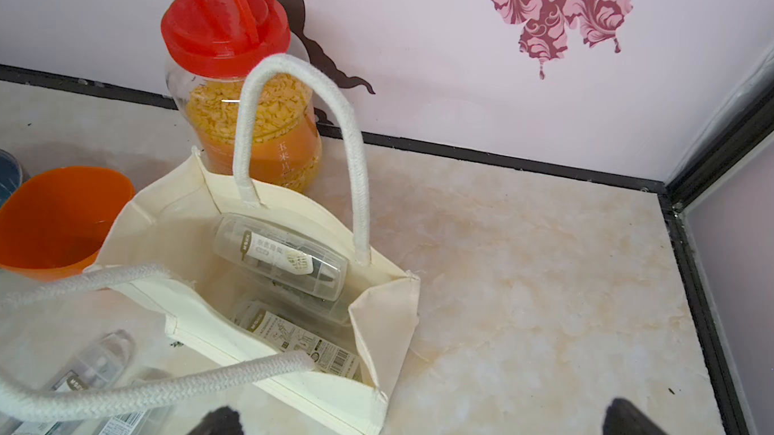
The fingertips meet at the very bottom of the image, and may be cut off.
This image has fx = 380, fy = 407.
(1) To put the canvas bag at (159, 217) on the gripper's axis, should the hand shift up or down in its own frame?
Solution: down
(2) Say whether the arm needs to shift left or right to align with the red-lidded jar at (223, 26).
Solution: left
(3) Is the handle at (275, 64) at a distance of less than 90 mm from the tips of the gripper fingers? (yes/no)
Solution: No
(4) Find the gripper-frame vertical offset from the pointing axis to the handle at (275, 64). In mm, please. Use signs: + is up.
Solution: 59
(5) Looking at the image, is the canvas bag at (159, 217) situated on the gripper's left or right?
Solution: left
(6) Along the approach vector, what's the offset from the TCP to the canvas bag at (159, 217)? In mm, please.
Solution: 218
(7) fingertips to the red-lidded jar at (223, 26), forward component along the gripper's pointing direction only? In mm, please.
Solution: 306
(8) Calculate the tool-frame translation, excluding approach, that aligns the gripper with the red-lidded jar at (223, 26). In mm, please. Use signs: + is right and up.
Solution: -180, 74
